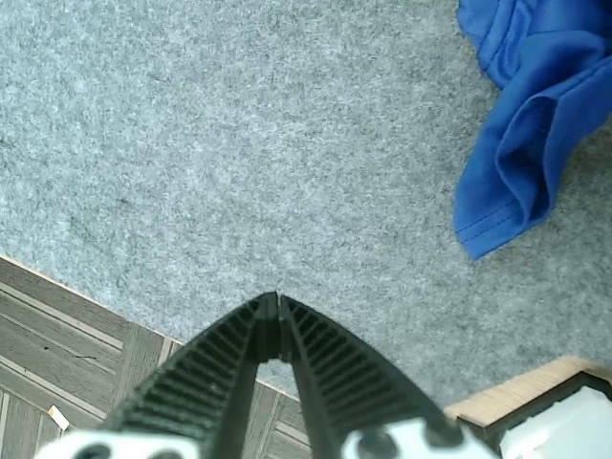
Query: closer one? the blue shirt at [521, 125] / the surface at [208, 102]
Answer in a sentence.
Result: Between the blue shirt at [521, 125] and the surface at [208, 102], the lens is nearest to the blue shirt at [521, 125].
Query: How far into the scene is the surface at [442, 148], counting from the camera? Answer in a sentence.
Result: The surface at [442, 148] lies at roughly 220 mm from the camera.
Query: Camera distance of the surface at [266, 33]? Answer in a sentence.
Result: The distance from the camera to the surface at [266, 33] is 237 mm.
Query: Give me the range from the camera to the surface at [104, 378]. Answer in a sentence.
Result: The surface at [104, 378] is at a depth of 1127 mm.
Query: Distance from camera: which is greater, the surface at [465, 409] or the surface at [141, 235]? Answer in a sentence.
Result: Seen from the camera, of the surface at [465, 409] and the surface at [141, 235] the further one is the surface at [141, 235].
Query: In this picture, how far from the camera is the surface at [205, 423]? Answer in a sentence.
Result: In this image, the depth of the surface at [205, 423] is roughly 83 mm.
